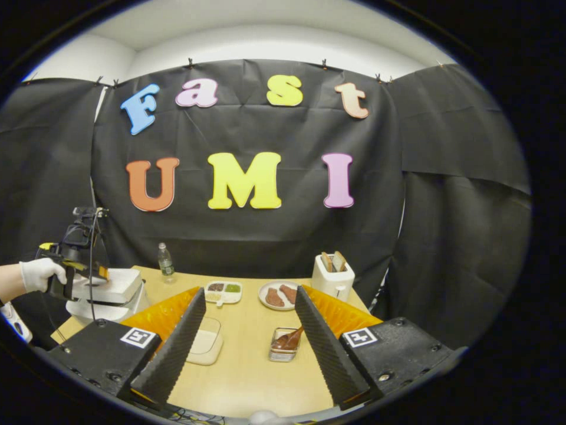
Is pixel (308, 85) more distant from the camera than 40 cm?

Yes.

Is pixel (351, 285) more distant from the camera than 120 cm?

No.

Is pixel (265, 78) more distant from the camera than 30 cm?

Yes.

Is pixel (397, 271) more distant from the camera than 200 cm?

No.

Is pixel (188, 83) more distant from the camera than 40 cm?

Yes.

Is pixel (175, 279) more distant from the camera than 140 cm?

No.

